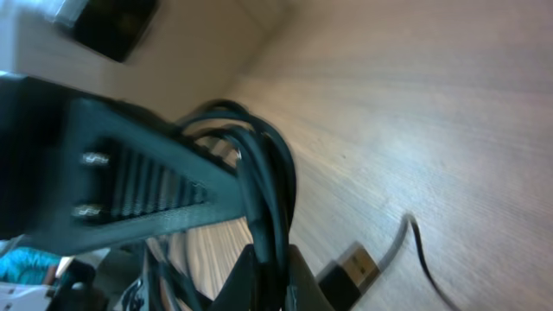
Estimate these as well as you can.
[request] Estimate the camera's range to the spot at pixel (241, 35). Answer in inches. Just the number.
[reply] 33.6
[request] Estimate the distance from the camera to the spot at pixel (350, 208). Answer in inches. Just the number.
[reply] 12.0
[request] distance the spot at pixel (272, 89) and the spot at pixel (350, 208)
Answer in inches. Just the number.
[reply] 15.6
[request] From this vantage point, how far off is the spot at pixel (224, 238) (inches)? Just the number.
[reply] 17.7
